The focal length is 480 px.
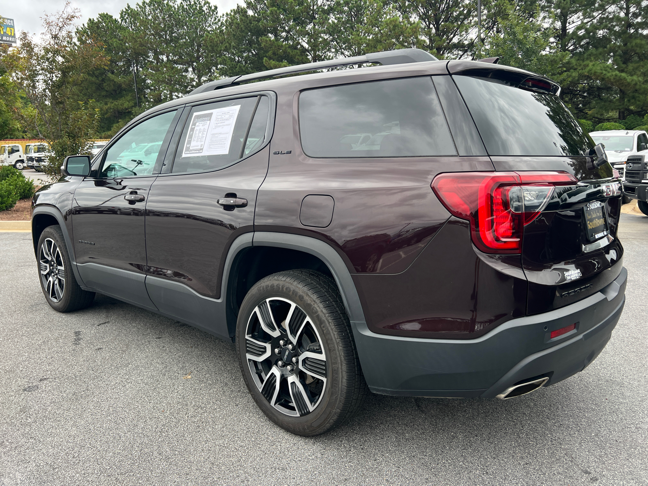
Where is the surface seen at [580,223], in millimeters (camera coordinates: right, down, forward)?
(1118, -85, 2086)

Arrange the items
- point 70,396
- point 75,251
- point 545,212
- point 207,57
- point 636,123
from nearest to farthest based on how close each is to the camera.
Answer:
point 545,212 < point 70,396 < point 75,251 < point 636,123 < point 207,57

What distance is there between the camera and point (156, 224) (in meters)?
3.14

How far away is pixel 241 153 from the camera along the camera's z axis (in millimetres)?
2783

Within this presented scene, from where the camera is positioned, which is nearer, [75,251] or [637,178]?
[75,251]

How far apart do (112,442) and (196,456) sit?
47cm

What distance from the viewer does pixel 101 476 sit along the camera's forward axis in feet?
7.17

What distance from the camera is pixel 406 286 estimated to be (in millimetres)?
2014

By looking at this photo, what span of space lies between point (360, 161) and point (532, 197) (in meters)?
0.77

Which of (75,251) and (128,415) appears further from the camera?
(75,251)

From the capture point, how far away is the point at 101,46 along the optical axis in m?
13.8

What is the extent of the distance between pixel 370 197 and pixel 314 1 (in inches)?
1423

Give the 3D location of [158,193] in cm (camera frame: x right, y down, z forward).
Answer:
(-109, -33, 315)

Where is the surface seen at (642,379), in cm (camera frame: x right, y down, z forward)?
(200, 86, 302)

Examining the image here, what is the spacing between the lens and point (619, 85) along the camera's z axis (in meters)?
27.0

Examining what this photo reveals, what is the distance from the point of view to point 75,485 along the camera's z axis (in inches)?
83.4

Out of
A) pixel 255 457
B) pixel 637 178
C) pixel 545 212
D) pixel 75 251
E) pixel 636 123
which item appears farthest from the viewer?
pixel 636 123

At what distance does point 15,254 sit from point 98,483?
21.5ft

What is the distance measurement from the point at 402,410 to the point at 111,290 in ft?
7.92

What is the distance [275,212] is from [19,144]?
44442mm

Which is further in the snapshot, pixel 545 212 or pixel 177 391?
pixel 177 391

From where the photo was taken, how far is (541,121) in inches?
92.6

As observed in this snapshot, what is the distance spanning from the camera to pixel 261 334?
8.66 ft
